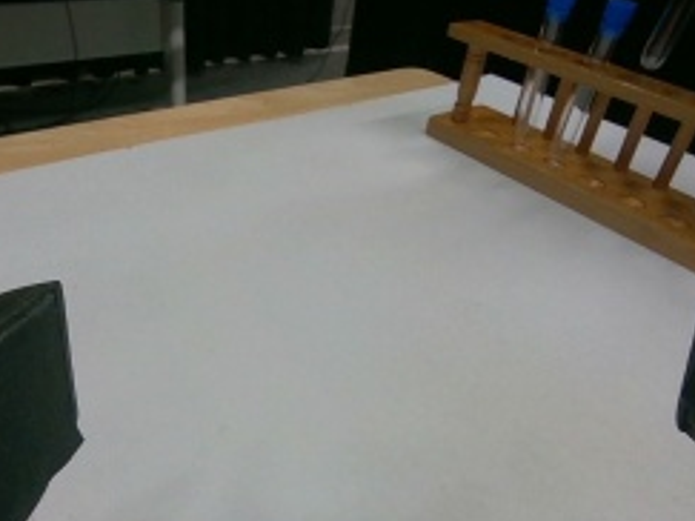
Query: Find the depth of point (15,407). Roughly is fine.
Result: 71 mm
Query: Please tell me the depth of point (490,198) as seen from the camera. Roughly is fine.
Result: 424 mm
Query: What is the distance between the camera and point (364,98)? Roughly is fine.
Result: 613 mm
